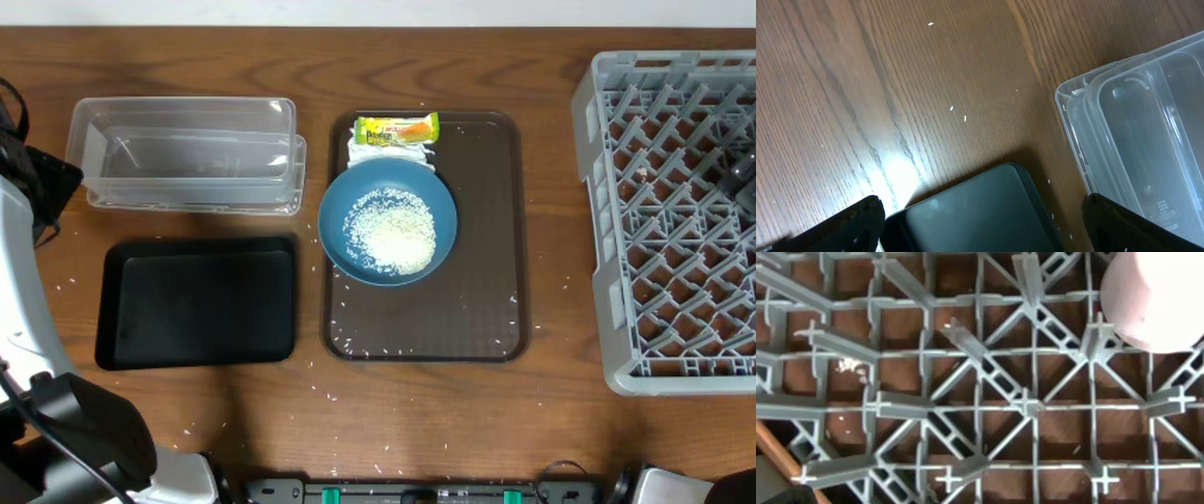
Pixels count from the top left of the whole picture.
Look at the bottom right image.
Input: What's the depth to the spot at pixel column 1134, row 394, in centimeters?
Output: 28.1 cm.
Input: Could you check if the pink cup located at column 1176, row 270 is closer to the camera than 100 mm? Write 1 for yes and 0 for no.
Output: 0
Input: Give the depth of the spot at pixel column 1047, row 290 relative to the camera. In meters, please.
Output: 0.302 m.
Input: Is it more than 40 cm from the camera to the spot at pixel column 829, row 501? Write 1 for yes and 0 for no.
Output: 0
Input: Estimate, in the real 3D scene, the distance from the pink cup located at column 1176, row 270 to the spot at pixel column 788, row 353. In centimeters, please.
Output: 26.5 cm.
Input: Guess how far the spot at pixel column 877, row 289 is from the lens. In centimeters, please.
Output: 32.0 cm.
